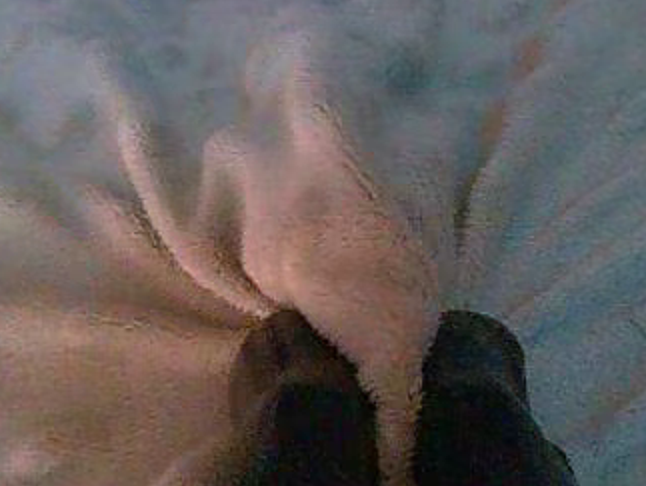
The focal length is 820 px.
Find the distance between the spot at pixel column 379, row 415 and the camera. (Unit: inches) Close to 3 inches.
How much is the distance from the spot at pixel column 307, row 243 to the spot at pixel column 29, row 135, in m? approx 0.06 meters
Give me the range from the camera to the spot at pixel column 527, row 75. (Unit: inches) About 5 inches from the camera.
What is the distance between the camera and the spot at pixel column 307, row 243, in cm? It's roughly 9 centimeters from the lens.
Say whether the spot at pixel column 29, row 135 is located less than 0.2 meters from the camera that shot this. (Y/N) Y.
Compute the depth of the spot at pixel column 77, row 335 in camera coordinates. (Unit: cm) Depth: 11 centimeters.
